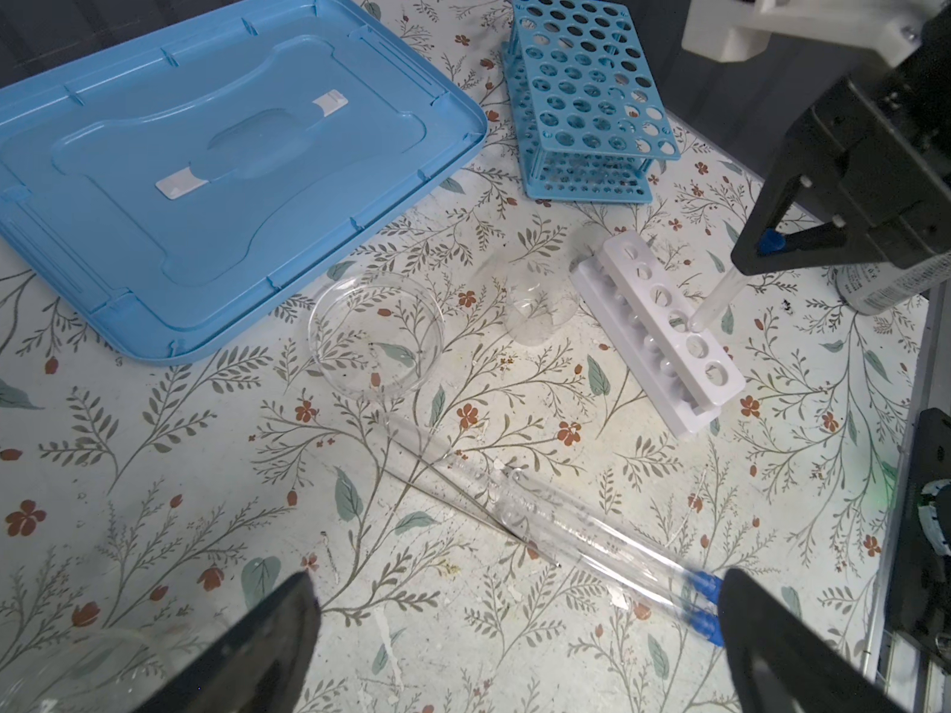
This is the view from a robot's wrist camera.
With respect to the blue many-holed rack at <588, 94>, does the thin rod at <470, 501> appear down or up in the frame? down
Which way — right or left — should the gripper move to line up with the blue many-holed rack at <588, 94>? right
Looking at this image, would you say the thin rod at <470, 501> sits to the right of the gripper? no
